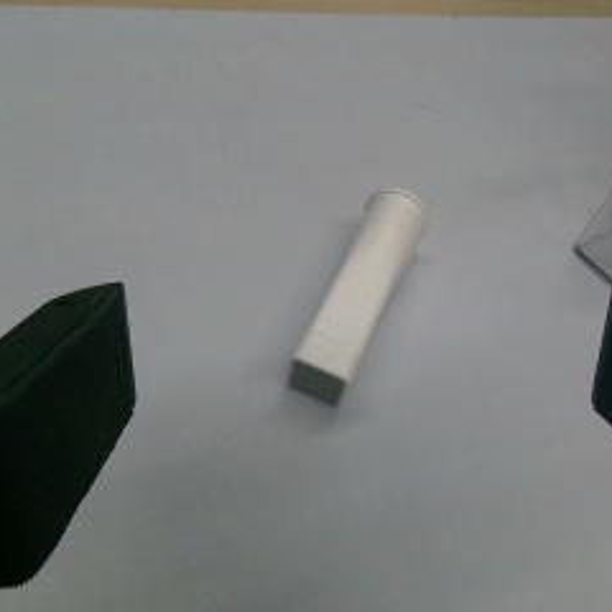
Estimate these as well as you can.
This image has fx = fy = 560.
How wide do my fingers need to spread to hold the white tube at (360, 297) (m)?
About 0.019m.
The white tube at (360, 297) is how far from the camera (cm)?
Looks like 18.7cm.
